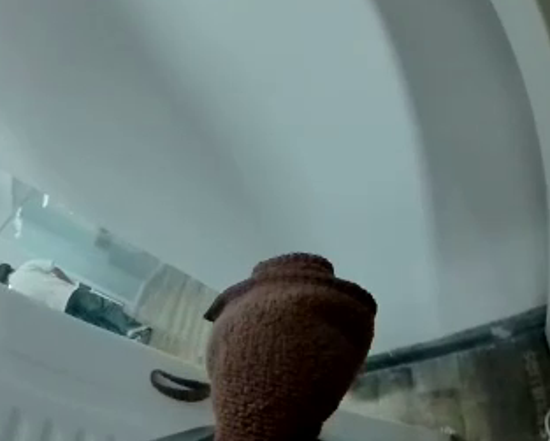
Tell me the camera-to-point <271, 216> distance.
28.8 cm.
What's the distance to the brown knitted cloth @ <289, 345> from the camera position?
7.1 cm.
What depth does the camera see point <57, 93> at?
20.4 cm.
